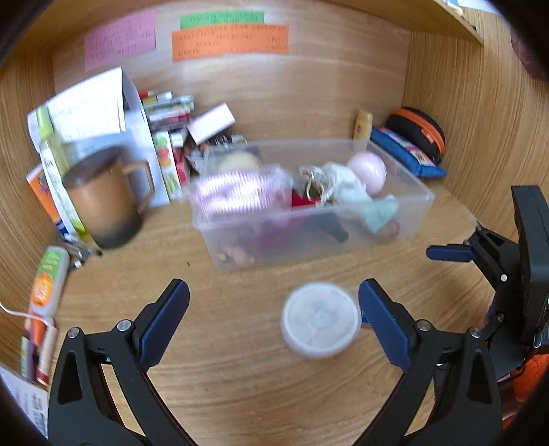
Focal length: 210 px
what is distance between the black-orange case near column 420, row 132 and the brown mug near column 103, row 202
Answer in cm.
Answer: 54.3
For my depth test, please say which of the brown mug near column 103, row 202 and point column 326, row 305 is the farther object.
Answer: brown mug near column 103, row 202
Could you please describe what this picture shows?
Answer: The picture shows a wooden surface holding a clear plastic container of assorted items, a brown mug, a round white object and various other articles, with black gripper parts visible in the foreground.
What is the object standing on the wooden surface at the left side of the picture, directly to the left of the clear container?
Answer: A brown mug.
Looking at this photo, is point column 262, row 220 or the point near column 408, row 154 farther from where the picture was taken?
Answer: point near column 408, row 154
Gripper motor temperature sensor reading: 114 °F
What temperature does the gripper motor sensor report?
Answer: 114 °F.
